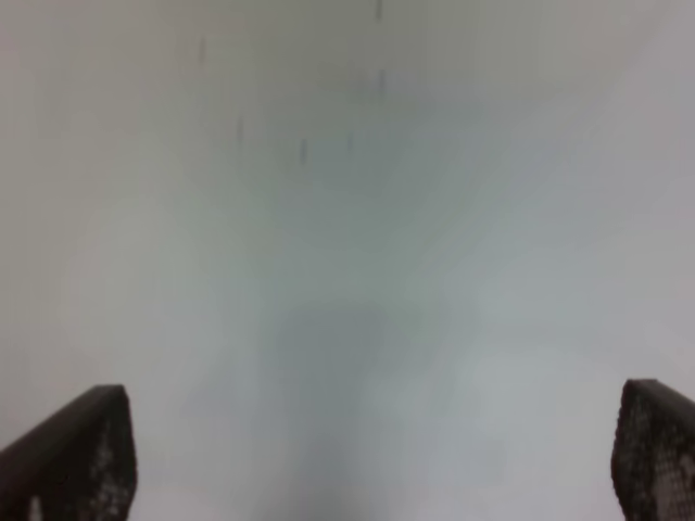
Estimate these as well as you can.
The range from the camera to the surface at x=492, y=271 is 310 mm.
The surface at x=527, y=358 sits 322 mm from the camera.
The surface at x=112, y=356 sits 314 mm from the camera.
The photo places the surface at x=188, y=295 at a depth of 308 mm.
Straight-line distance, the surface at x=249, y=115 to the surface at x=112, y=356: 131 mm.
